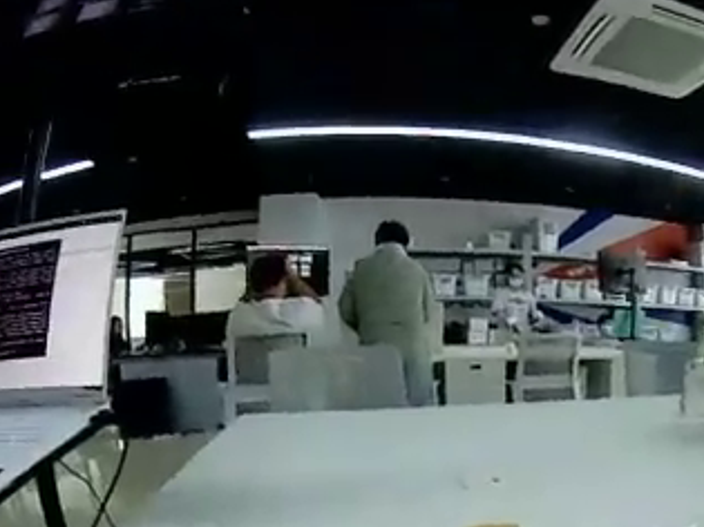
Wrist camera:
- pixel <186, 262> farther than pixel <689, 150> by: 2.1 metres
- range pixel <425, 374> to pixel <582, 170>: 4.1 metres
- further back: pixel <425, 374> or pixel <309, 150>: pixel <309, 150>
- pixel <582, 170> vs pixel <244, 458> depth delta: 4.6 metres
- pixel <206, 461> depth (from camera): 0.8 metres
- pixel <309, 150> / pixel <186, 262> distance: 2.2 metres
